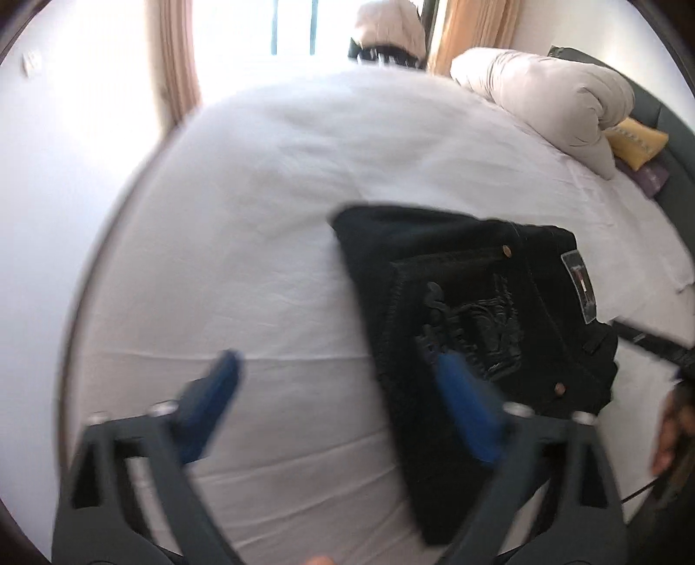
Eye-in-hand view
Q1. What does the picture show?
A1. A folded black garment lies on a white-covered bed with pillows at the far end, seen past two blurry gripper jaws with blue tips.

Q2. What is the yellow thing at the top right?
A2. It looks like a yellow pillow or cushion.

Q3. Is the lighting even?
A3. No, bright light at the top left washes out part of the picture.

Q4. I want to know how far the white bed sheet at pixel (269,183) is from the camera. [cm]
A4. 29.1 centimetres

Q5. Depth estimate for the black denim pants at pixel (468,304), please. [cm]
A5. 17.8 centimetres

